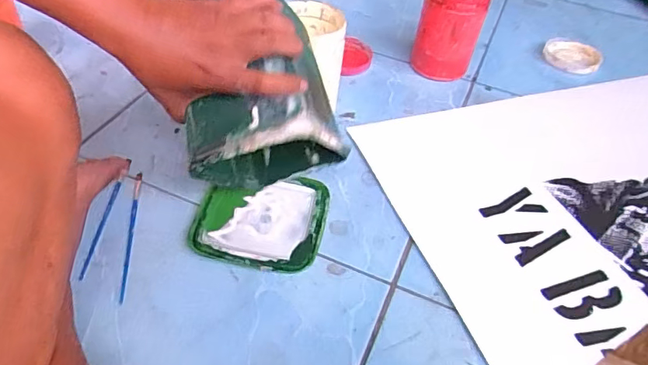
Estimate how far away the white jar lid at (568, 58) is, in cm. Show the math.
Edge pixels: (543, 47), (600, 65)
Actual size parallel to the image plane ≈ 10.0 cm
Apparent size = √((600 − 543)² + (65 − 47)²) = 60 px
Focal length ≈ 490 px
Depth = focal length × actual size ÷ apparent size = 490 × 10.0 ÷ 60 = 81.7 cm
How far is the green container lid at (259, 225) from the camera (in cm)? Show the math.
Edge pixels: (191, 225), (325, 225)
Actual size parallel to the image plane ≈ 14.3 cm
Apparent size = 325 − 191 = 134 px
Depth = focal length × actual size ÷ apparent size = 490 × 14.3 ÷ 134 = 52.3 cm
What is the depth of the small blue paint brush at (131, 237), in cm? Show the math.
Edge pixels: (138, 173), (122, 302)
Actual size parallel to the image plane ≈ 13.4 cm
Apparent size = √((138 − 122)² + (302 − 173)²) = 130 px
Depth = focal length × actual size ÷ apparent size = 490 × 13.4 ÷ 130 = 50.5 cm
